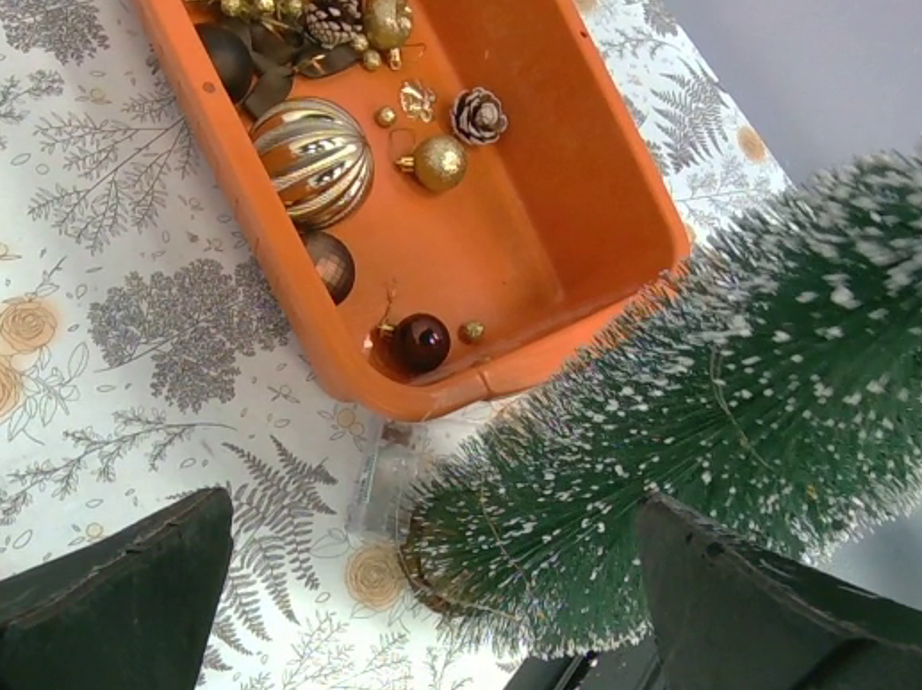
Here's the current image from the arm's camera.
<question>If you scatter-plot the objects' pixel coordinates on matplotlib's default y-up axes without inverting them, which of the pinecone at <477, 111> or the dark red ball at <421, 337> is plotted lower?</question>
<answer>The pinecone.</answer>
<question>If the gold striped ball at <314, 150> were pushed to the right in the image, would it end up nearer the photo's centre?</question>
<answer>Yes.</answer>
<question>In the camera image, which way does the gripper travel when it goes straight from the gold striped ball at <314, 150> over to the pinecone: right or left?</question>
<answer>Right.</answer>
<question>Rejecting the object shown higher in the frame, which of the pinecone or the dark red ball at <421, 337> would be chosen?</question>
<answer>The dark red ball.</answer>
